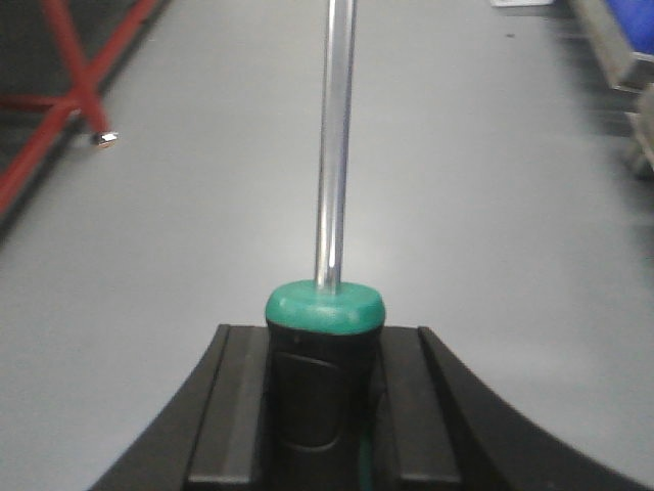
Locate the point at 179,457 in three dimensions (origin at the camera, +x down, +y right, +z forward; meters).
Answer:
(0.035, -0.022, 0.077)

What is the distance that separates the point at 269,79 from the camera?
2022mm

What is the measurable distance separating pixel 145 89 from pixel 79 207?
623 millimetres

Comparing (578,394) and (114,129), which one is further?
(114,129)

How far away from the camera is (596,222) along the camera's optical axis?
61.38 inches

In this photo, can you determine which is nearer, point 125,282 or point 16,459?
point 16,459

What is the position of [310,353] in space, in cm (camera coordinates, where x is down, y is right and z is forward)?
(2.5, -0.3, 10.0)

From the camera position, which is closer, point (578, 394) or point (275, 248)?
point (578, 394)

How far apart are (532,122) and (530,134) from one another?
78 millimetres

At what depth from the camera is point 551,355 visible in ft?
4.17

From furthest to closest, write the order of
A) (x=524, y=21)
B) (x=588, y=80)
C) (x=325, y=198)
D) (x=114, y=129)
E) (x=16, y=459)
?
(x=524, y=21) → (x=588, y=80) → (x=114, y=129) → (x=16, y=459) → (x=325, y=198)

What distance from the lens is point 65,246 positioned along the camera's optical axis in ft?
4.79

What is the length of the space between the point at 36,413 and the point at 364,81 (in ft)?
5.12

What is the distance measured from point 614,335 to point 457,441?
144.3 centimetres

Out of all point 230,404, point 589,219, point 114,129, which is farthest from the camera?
point 114,129

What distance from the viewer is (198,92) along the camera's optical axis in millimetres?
1954

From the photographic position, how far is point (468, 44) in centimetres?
223.2

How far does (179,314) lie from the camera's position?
1.32m

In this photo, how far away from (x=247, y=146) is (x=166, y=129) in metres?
0.31

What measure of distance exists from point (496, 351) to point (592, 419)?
24.9 centimetres

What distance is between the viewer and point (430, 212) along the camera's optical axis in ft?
5.17

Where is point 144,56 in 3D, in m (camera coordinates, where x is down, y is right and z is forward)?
(-0.703, -0.755, 2.116)

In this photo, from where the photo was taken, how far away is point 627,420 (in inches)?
46.08
